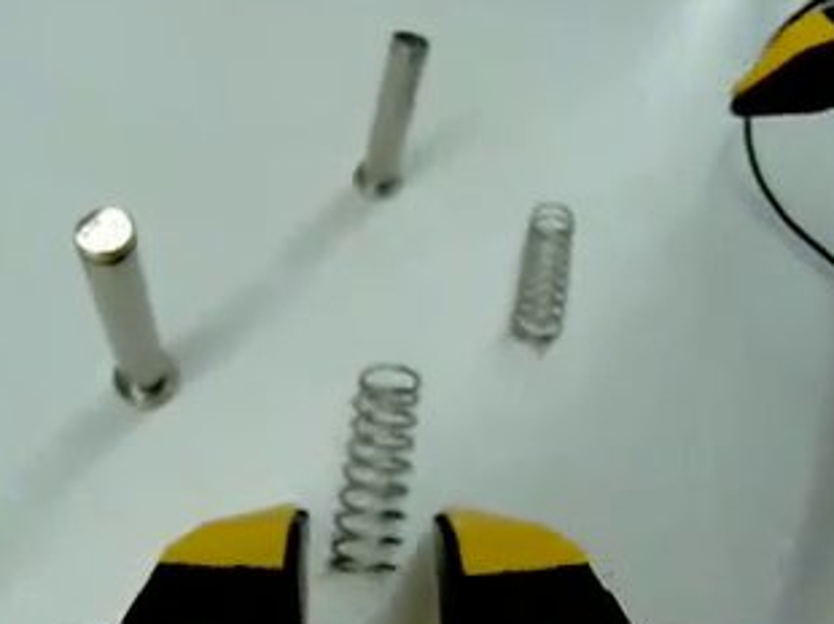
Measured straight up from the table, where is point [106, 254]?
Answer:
Its height is 5.6 cm.
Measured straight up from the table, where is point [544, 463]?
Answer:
Its height is 0.0 cm.
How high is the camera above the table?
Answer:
It's 13.3 cm up.
